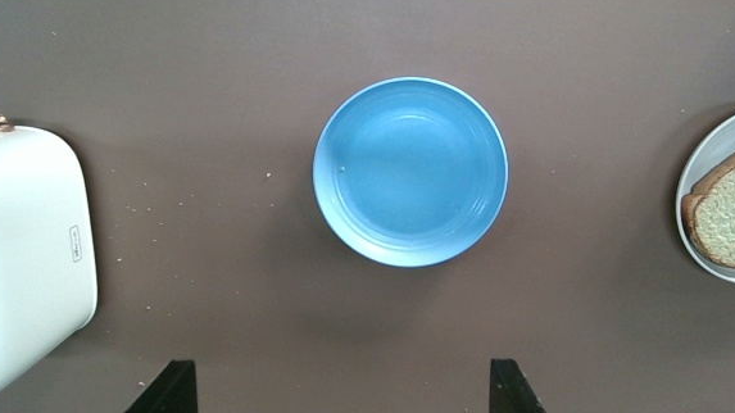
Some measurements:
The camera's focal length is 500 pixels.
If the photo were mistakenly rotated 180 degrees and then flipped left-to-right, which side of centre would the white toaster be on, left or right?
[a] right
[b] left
[b]
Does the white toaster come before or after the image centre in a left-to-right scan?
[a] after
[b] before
[b]
